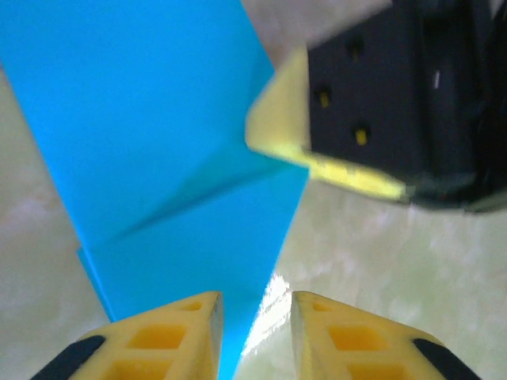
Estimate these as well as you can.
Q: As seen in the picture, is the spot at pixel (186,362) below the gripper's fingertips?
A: Yes
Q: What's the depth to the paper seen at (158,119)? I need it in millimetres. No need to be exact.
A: Roughly 130 millimeters
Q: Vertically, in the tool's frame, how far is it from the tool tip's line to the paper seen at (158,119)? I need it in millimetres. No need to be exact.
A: 34 millimeters up
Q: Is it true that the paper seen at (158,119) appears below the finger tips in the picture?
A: No
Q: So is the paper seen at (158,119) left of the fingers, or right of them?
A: Left
